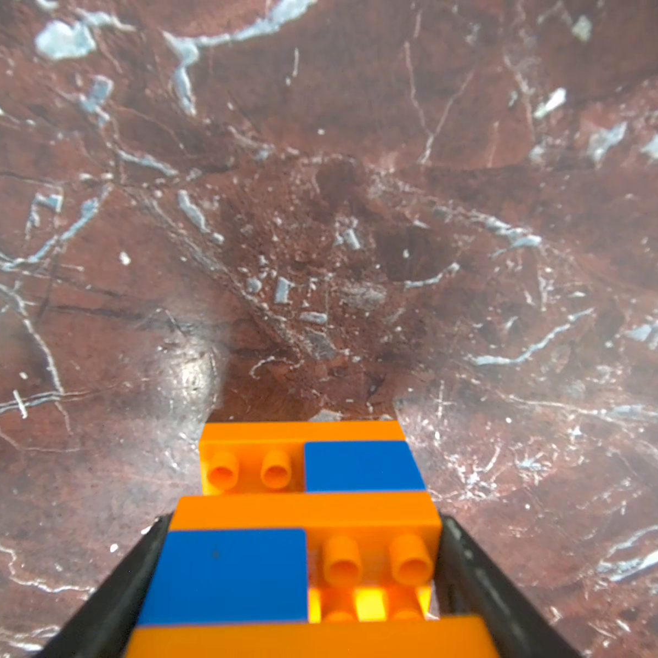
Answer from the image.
In order to be centred horizontally, the blue square seen at (230, 577) would have to be shifted to the right.
With the blue square seen at (230, 577) as the reference, the lego seen at (373, 535) lies to the right in the picture.
